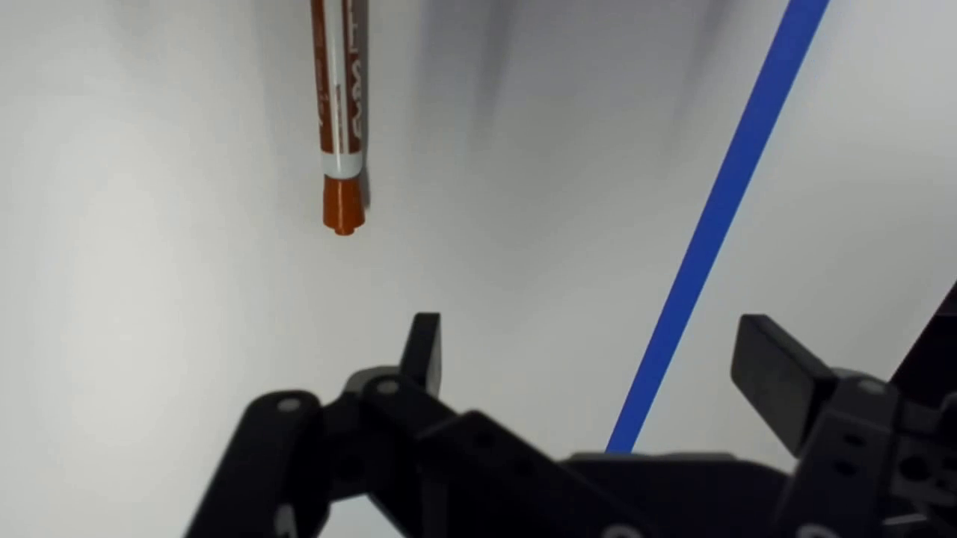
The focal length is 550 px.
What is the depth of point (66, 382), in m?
0.258
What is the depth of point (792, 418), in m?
0.130
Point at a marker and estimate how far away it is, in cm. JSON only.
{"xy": [337, 200], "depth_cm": 24.2}
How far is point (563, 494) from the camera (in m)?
0.077
